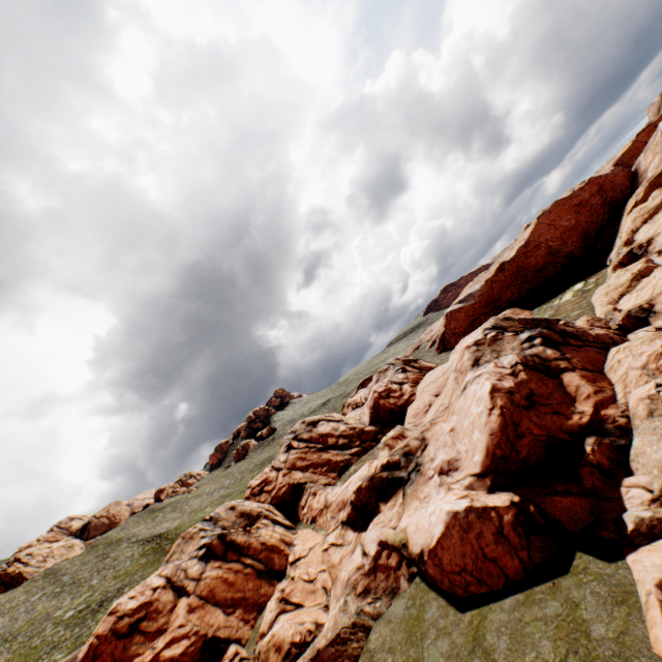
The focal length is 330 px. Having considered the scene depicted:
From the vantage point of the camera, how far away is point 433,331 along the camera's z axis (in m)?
72.6

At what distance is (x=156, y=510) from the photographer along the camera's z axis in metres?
67.1

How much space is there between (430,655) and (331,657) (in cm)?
462

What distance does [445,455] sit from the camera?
66.7 feet

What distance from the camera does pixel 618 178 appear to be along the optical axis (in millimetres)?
54062

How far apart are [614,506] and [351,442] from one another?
27.5m

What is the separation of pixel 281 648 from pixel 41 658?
3740cm

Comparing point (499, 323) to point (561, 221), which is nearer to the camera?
point (499, 323)

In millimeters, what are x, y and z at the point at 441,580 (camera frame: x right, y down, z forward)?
(4839, 10972, 14539)

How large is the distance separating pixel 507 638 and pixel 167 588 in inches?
833

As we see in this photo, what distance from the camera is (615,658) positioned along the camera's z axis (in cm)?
899

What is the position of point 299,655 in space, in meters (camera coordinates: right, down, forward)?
(-1.51, 15.54, 15.87)

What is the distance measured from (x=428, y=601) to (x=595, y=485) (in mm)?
8572

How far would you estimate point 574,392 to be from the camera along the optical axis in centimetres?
1666

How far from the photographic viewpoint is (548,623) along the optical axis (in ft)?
35.2

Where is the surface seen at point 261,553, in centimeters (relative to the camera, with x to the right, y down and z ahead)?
(-526, 1678, 2492)

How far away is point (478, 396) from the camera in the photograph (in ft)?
59.0

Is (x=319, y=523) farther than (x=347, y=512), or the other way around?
(x=319, y=523)

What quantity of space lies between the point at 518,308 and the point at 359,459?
33.6 m

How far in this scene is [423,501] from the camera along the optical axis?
1936 centimetres

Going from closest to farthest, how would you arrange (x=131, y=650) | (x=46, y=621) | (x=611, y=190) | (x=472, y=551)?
(x=472, y=551), (x=131, y=650), (x=46, y=621), (x=611, y=190)

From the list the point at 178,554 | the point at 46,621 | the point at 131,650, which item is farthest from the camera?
the point at 46,621

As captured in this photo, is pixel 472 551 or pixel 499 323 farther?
pixel 499 323
